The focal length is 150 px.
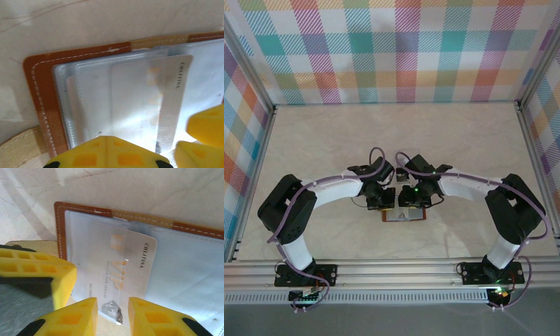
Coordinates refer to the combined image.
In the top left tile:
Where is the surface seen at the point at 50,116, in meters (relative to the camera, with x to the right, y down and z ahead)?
(-0.035, 0.018, 0.085)

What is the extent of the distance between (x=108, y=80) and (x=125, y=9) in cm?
4.0

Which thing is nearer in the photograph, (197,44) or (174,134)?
(197,44)

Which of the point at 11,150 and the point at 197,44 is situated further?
the point at 197,44

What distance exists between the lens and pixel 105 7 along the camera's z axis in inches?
3.13

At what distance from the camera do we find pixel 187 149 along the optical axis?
7.8 centimetres

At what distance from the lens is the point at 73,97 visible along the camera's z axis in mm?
85

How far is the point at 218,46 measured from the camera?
115 millimetres

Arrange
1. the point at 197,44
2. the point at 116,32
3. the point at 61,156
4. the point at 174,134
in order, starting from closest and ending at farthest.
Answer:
1. the point at 61,156
2. the point at 116,32
3. the point at 197,44
4. the point at 174,134

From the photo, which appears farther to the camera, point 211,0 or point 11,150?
point 211,0

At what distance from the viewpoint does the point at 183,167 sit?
8.0 centimetres

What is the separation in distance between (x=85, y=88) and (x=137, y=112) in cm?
4.1

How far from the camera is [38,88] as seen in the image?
3.04 inches

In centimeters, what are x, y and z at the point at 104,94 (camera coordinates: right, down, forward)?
(-0.4, 0.6, 9.1)

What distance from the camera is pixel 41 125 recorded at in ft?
0.28

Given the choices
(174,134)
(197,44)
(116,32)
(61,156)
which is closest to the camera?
(61,156)

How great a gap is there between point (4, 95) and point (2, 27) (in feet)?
0.11

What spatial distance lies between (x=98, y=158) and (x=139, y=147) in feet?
0.07

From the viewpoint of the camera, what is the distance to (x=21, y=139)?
86mm

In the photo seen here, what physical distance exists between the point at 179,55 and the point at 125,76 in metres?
0.04

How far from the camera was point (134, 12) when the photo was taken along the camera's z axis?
0.287 feet

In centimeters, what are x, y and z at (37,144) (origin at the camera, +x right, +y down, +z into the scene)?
(-4.6, 3.7, 9.1)
